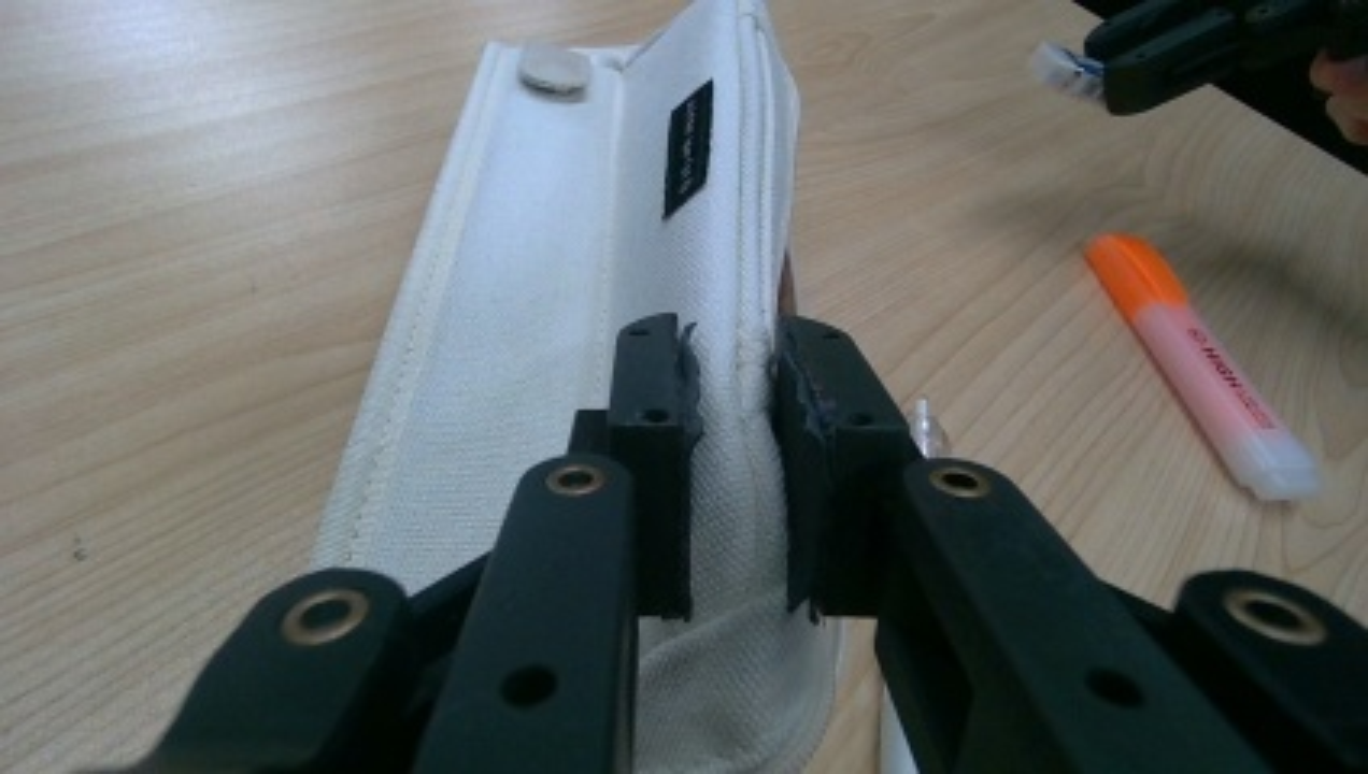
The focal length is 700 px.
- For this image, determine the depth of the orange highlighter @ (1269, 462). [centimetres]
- Roughly 23.2 centimetres from the viewpoint.
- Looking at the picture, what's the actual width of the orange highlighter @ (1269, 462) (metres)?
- Around 0.023 metres, I'd say.
